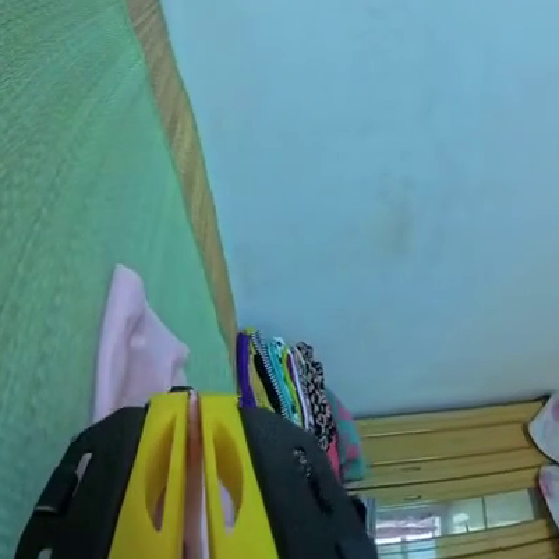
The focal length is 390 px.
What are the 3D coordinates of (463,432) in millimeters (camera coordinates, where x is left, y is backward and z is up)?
(-1034, -1939, -748)

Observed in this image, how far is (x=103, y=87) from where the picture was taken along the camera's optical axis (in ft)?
1.136

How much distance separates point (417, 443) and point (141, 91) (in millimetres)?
2009

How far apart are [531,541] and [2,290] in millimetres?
2376

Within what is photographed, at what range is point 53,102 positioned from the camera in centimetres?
24.1

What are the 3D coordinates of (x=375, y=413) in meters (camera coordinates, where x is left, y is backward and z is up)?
(-0.545, -2.056, -0.695)

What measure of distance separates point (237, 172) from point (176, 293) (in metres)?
0.536

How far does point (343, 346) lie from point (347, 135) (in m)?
0.899

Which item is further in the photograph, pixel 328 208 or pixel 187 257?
pixel 328 208

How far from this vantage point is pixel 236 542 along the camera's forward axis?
0.064m

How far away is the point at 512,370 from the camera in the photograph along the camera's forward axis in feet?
6.011

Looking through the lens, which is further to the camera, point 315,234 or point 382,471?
point 382,471

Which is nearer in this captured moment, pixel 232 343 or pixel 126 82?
pixel 126 82

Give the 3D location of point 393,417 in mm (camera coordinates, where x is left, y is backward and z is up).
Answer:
(-643, -2026, -706)

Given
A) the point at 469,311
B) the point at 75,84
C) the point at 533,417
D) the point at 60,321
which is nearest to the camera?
the point at 60,321

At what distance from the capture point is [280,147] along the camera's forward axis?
0.941 m

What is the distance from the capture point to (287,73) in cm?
80.7

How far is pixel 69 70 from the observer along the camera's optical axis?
0.272 meters

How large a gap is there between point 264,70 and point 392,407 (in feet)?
5.796

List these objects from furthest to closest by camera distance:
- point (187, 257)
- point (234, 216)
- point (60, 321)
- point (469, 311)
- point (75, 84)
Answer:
point (469, 311) > point (234, 216) > point (187, 257) > point (75, 84) > point (60, 321)

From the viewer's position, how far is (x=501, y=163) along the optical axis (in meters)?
1.004

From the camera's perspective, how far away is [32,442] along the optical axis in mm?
152

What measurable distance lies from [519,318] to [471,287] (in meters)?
0.366
